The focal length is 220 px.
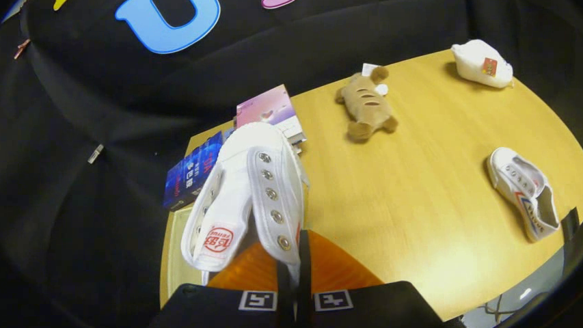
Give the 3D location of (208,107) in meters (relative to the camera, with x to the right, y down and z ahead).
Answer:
(-0.309, -0.232, 0.760)

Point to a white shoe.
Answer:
[247, 196]

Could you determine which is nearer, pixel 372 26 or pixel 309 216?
pixel 309 216

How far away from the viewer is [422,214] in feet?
1.143

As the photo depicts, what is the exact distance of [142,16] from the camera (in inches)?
16.01

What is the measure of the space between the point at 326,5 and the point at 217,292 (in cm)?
75.9

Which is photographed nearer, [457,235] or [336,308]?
[336,308]

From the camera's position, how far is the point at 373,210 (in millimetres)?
398

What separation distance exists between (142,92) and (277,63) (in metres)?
0.504

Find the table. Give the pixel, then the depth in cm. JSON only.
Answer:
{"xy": [421, 216], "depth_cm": 34.6}

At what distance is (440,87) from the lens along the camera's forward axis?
506 mm

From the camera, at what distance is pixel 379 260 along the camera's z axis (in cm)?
33.0

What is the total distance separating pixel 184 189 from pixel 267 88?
0.467 m

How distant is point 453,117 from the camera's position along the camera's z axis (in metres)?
0.435

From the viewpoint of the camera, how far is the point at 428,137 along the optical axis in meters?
0.440

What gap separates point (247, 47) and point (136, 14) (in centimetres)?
40.0

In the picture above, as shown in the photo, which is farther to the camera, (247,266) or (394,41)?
(394,41)

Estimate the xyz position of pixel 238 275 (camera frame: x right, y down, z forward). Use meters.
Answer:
(-0.025, 0.061, 0.092)

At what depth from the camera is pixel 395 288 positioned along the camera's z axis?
2.67 inches
